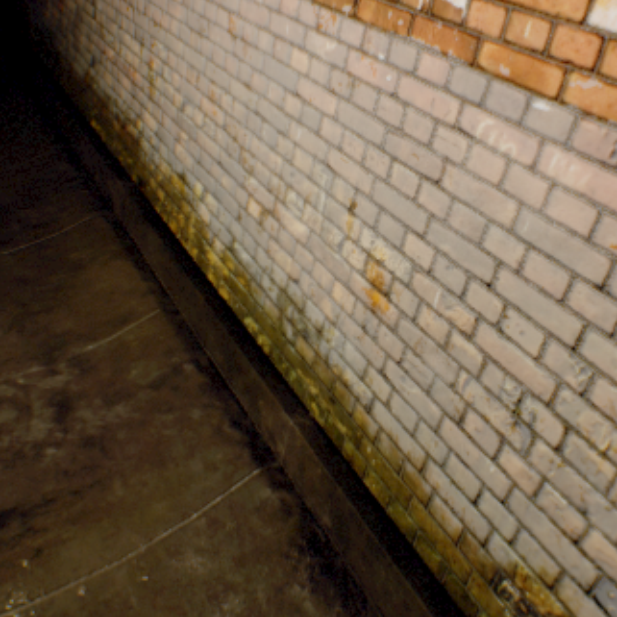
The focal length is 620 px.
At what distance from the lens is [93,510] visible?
2754 mm

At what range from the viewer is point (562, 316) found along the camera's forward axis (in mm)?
1538

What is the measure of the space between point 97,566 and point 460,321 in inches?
67.4

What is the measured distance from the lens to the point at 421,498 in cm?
214

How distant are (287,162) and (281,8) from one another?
634 mm

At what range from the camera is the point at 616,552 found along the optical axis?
1.51m

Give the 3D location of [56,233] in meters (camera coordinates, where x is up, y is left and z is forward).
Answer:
(0.53, 1.68, 4.38)

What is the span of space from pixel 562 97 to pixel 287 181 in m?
1.40

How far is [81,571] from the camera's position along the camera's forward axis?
2.54 meters

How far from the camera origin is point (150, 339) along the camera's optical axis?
3429 mm

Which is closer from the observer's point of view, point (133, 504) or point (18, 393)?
point (133, 504)

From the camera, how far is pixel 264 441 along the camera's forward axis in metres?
2.86

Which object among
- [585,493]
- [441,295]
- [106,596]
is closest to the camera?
[585,493]

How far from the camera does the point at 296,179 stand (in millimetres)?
2568

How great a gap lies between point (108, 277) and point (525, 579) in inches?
116

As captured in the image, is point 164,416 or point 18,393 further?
point 18,393

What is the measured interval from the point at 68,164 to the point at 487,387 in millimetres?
4259

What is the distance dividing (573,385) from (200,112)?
2.52m

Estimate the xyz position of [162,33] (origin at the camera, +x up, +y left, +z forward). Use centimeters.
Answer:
(165, 86, 365)

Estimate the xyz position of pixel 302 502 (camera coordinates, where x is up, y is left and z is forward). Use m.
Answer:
(-0.77, 0.01, 2.60)

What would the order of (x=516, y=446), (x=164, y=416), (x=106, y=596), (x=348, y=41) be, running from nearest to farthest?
1. (x=516, y=446)
2. (x=348, y=41)
3. (x=106, y=596)
4. (x=164, y=416)

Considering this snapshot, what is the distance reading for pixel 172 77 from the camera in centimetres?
361

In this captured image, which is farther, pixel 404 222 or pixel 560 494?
pixel 404 222
